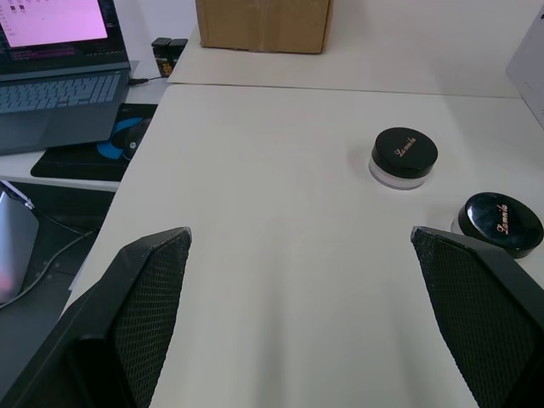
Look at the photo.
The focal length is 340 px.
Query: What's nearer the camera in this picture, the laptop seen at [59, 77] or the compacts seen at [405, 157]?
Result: The closer one is the compacts.
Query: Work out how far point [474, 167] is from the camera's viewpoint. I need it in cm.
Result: I'd say 30.1 centimeters.
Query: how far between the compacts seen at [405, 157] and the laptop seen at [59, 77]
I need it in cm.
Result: Best guess: 71.7 centimeters.
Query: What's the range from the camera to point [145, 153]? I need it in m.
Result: The camera is 0.322 meters from point [145, 153].
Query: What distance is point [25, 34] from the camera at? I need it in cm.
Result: 64.0 centimeters from the camera.
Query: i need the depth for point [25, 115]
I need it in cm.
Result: Looks like 60.5 centimeters.
